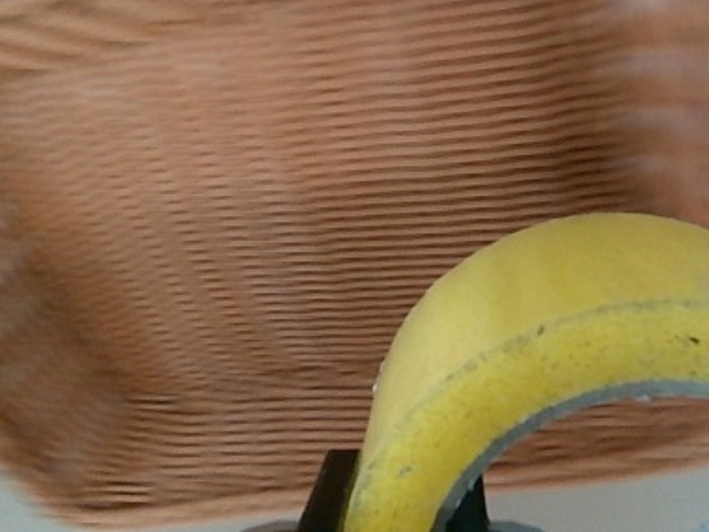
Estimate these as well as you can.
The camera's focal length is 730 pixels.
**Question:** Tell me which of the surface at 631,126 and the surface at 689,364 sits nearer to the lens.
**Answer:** surface at 689,364

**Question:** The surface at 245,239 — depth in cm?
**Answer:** 33.0

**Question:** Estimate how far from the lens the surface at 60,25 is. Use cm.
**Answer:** 25.4

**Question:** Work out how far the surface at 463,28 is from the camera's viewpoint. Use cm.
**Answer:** 25.8

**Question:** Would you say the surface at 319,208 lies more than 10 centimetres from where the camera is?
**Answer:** yes

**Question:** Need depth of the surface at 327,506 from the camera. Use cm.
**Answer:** 14.0

